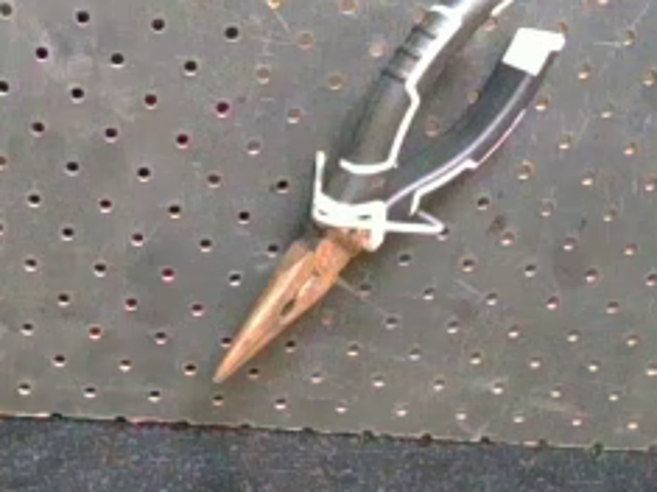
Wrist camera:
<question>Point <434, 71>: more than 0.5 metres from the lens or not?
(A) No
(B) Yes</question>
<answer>A</answer>
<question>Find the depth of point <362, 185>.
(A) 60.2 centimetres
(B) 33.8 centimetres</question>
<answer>B</answer>
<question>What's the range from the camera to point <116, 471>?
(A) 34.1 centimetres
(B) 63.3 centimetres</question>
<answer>A</answer>
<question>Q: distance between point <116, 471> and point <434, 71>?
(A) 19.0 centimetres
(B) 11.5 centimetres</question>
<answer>A</answer>
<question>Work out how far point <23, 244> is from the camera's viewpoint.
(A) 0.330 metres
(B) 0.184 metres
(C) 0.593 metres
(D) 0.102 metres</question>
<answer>A</answer>
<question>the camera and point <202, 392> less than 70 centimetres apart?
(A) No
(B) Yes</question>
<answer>B</answer>
